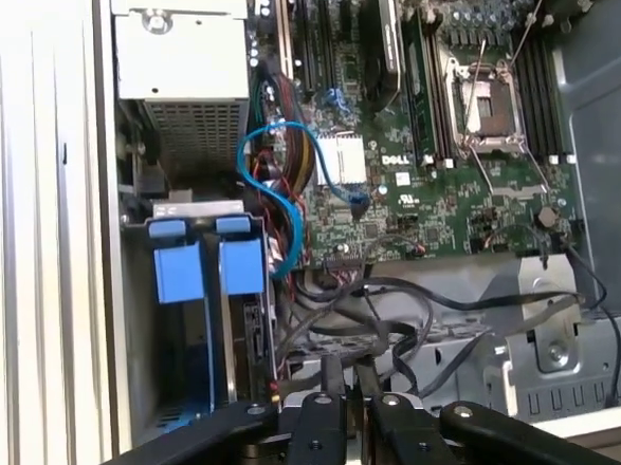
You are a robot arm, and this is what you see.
From the camera, how far is the spot at pixel (303, 8) in cm? Answer: 38.1
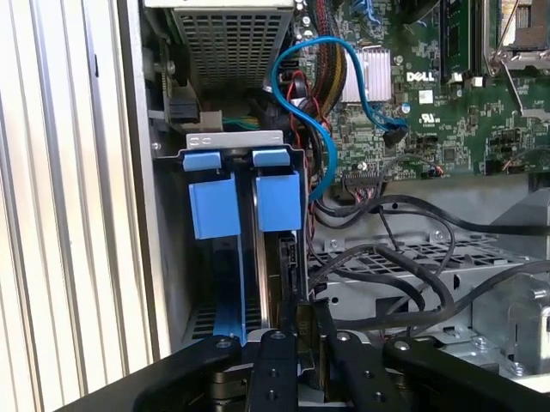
From the camera, how far is the spot at pixel (83, 120) in cm? Answer: 28.5
